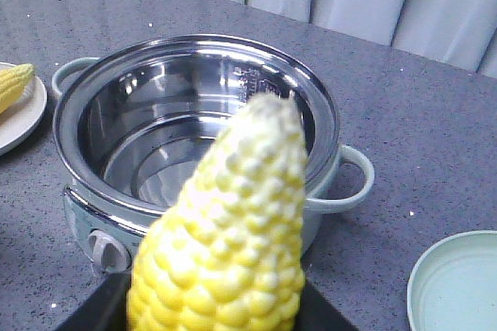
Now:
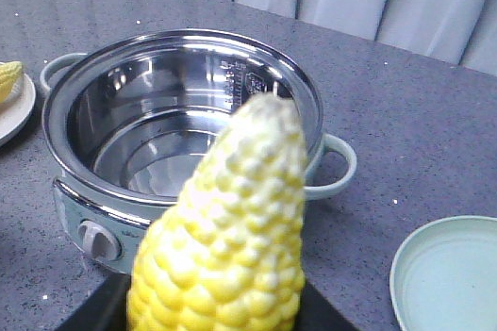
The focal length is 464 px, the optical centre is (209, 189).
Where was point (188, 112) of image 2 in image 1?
[200, 118]
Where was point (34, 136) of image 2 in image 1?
[44, 139]
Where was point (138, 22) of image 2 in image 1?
[150, 24]
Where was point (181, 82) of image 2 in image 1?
[194, 87]
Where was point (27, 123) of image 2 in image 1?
[38, 126]
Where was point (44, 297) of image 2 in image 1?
[53, 305]
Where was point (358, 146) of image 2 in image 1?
[374, 155]
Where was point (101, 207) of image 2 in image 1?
[111, 217]
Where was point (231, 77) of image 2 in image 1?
[245, 84]
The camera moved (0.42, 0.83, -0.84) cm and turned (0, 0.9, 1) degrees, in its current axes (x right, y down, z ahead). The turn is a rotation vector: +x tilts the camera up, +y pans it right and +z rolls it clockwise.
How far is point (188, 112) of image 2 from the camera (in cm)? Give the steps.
In image 1: (200, 118)
Lens distortion: small
With the camera's turn undone = (200, 118) rotated by (0, -0.9, -1) degrees = (191, 118)
Shift in y = 118 - 112 = 6 px, too small to triangulate
Depth by eye ≈ 52.0 cm
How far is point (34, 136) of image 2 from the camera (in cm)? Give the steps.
In image 1: (44, 139)
Lens distortion: small
With the camera's turn undone = (44, 139) rotated by (0, -0.9, -1) degrees = (35, 142)
Shift in y = 142 - 136 = 6 px, too small to triangulate
Depth by eye ≈ 57.9 cm
